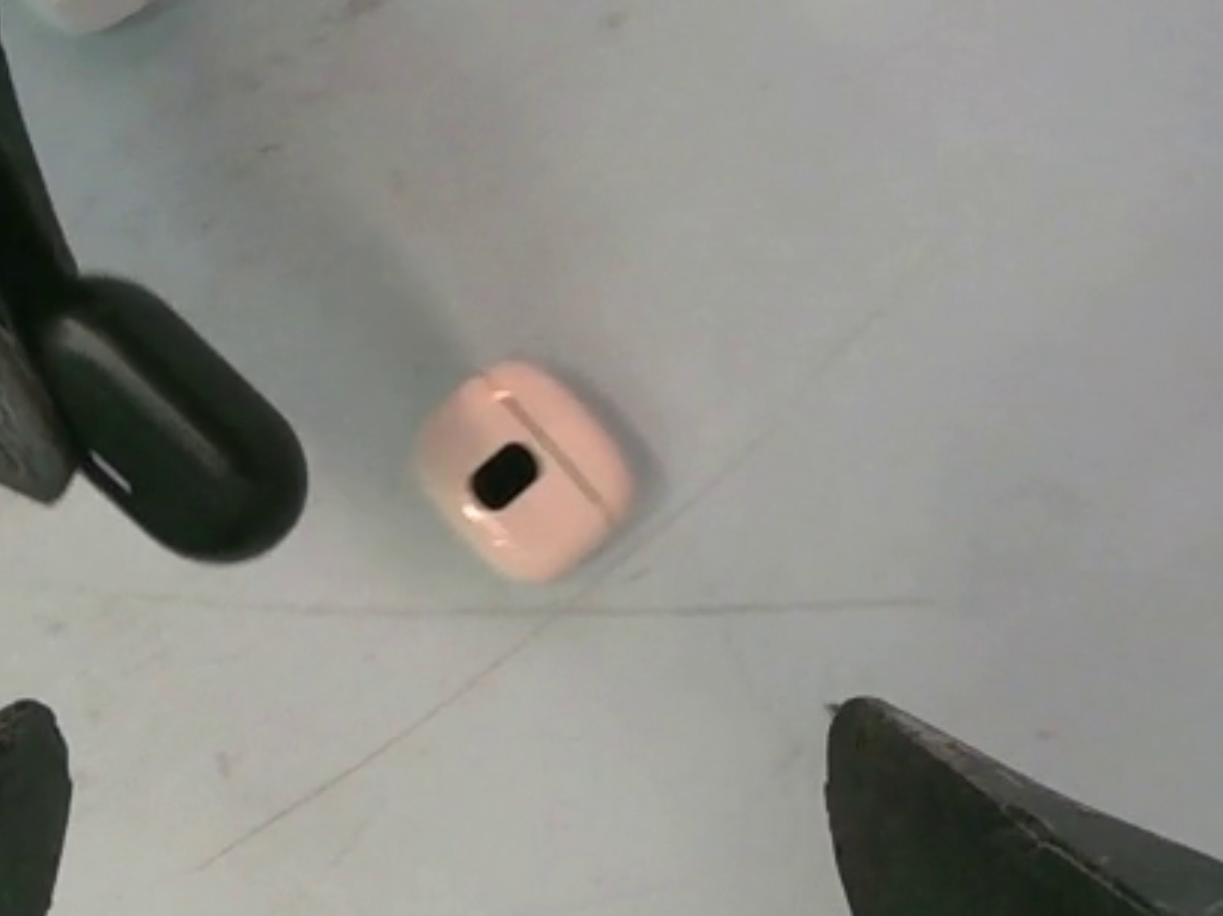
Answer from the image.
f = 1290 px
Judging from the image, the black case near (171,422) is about 0.06 m long.
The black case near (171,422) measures 0.04 m across.
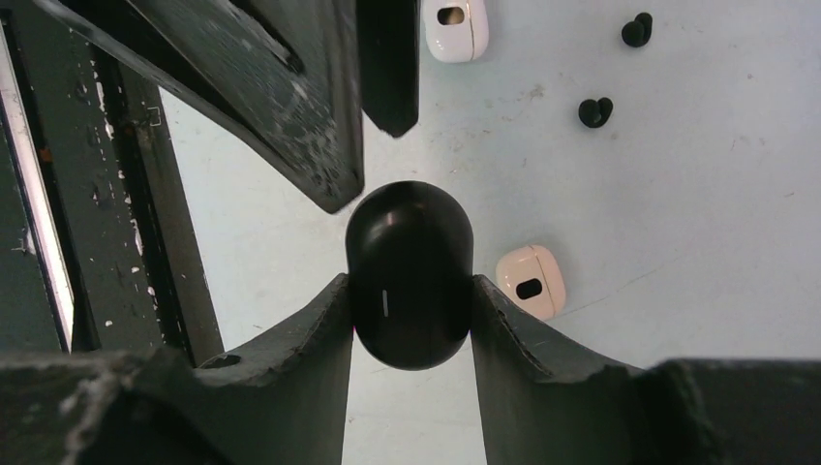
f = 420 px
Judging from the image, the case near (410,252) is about 0.06 m long.
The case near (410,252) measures 0.04 m across.
